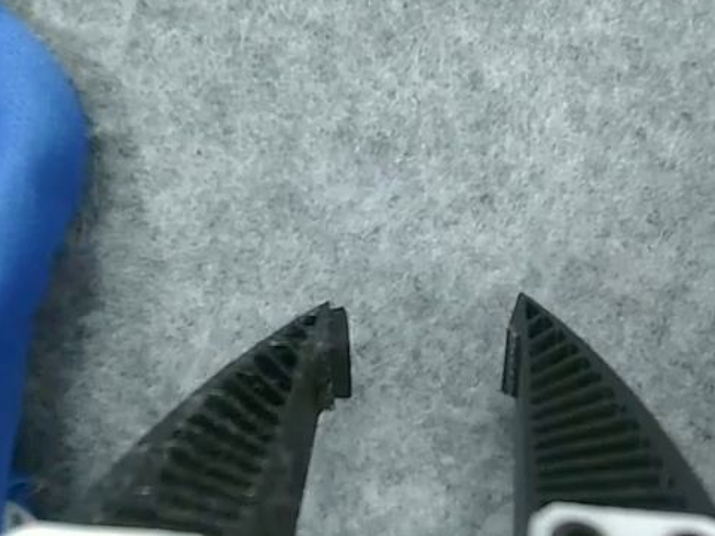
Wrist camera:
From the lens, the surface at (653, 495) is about 8.4 cm away.
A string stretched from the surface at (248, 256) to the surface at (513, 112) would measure 6.6 cm.
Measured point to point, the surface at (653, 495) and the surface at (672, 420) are 8.9 cm apart.
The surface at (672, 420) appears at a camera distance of 16.3 cm.
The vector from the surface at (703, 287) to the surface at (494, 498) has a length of 7.1 cm.
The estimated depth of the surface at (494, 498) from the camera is 16.0 cm.
